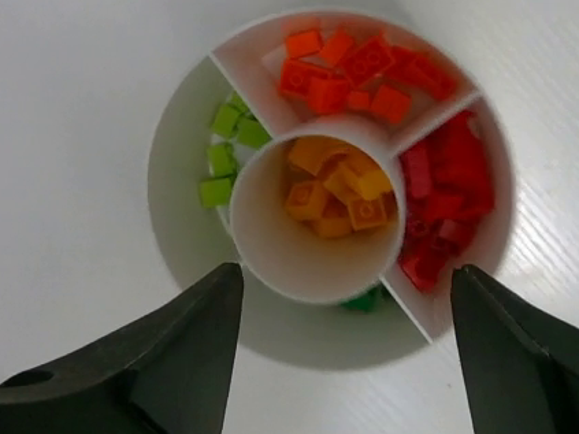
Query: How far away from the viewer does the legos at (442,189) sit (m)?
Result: Somewhere near 0.240 metres.
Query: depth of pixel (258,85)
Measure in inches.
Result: Roughly 9.2 inches from the viewpoint.
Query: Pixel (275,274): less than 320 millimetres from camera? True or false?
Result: True
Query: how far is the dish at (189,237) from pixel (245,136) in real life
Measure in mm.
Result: Best guess: 55 millimetres.
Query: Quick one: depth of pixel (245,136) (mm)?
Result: Pixel (245,136) sits about 264 millimetres away.
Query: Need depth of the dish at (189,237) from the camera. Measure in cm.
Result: Approximately 25.3 centimetres.
